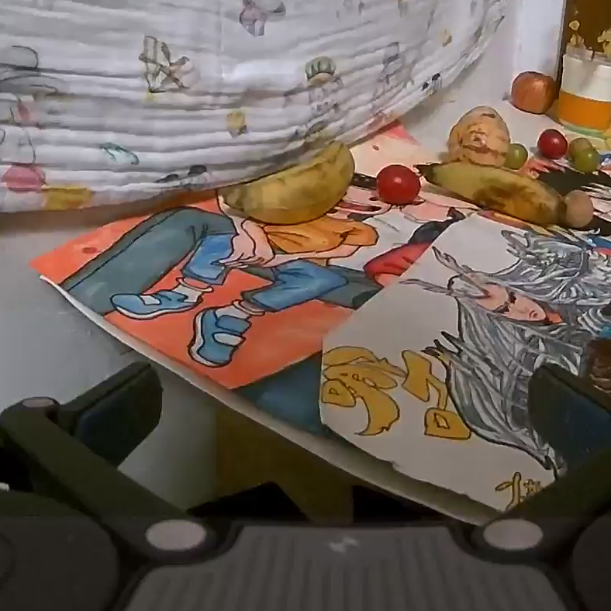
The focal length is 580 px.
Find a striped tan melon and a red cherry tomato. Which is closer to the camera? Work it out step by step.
Striped tan melon: at (479, 137), depth ≈ 48.1 cm
Red cherry tomato: at (399, 184), depth ≈ 41.5 cm
Compare the depths: 41.5 < 48.1
Closer to the camera: red cherry tomato
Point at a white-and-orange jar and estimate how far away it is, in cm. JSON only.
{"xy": [588, 91], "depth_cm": 71.0}
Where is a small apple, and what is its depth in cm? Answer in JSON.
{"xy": [533, 91], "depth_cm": 78.1}
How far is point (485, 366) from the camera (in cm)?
23.7
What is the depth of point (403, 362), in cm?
23.6
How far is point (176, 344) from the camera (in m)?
0.238
